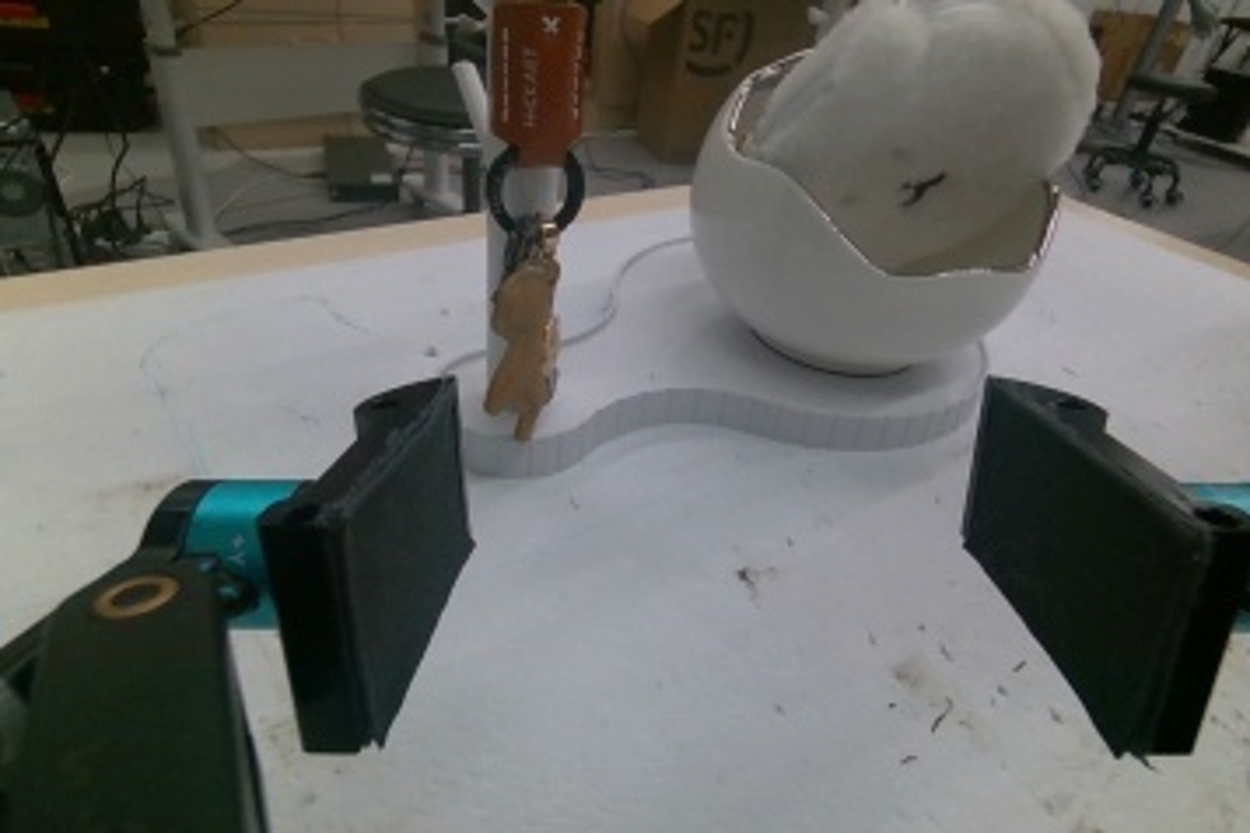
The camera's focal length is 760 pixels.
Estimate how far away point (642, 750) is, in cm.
17.2
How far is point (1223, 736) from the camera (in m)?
0.198
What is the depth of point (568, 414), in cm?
25.4
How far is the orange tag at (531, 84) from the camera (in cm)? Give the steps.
Real span ~ 2.3 cm
Endpoints: (491, 84), (579, 84)
Span in pixels = 579 - 491 = 88 px
Depth = focal length * real span / span in pixels = 760 * 2.3 / 88 = 19.9 cm
